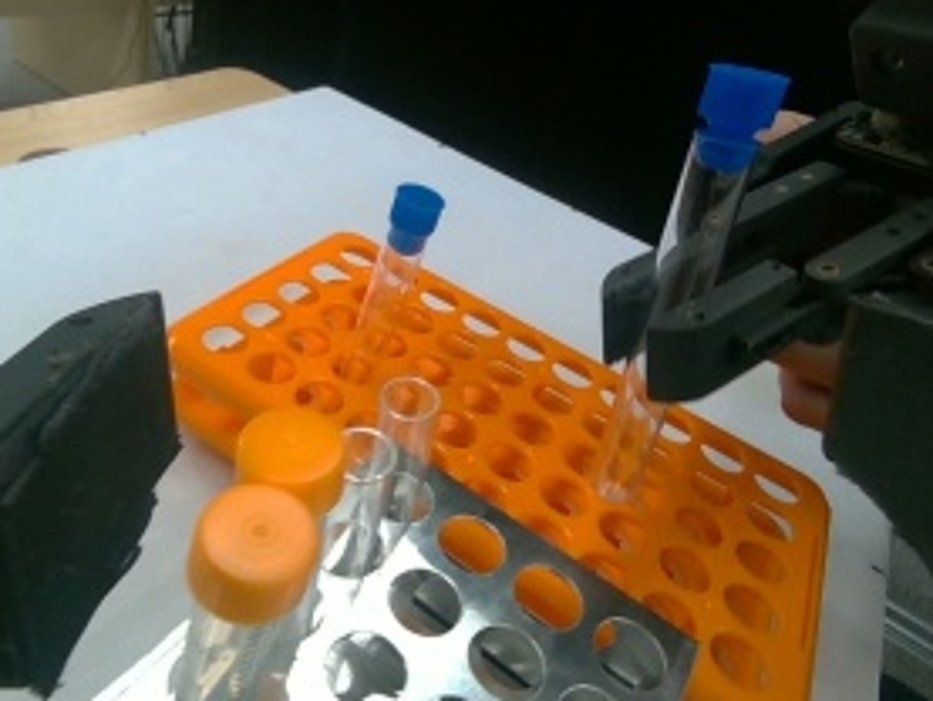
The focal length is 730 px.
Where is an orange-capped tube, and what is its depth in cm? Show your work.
Pixel: (287, 439)
Edge pixels: (244, 431), (342, 476)
Size in pixels = sqrt((342 - 244)**2 + (476 - 431)**2) = 108 px
Actual size ~ 2.0 cm
Distance = focal length * actual size / size in pixels = 730 * 2.0 / 108 = 13.5 cm
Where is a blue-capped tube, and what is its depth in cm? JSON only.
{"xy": [742, 92], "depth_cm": 14.9}
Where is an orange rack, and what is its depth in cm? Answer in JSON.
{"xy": [715, 547], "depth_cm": 25.0}
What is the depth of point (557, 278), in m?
0.47
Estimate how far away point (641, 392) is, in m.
0.19
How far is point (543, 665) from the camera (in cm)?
17.3
